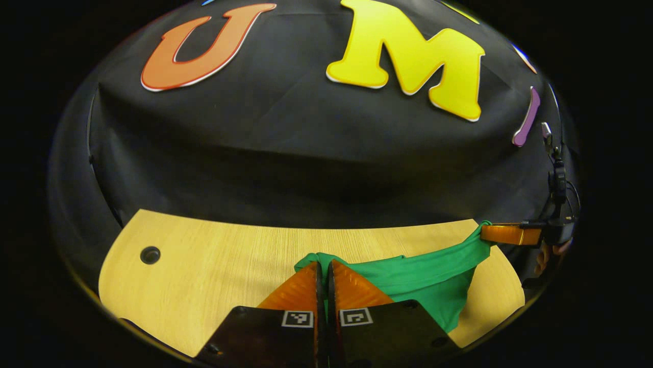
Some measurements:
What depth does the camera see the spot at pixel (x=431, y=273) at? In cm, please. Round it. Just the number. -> 20
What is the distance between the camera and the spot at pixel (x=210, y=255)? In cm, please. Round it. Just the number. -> 20
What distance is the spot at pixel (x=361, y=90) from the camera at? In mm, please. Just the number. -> 224
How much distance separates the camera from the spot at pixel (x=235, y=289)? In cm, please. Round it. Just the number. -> 16
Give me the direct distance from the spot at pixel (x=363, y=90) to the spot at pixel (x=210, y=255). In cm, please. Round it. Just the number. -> 41
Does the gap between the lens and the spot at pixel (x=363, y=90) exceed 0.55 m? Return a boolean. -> False
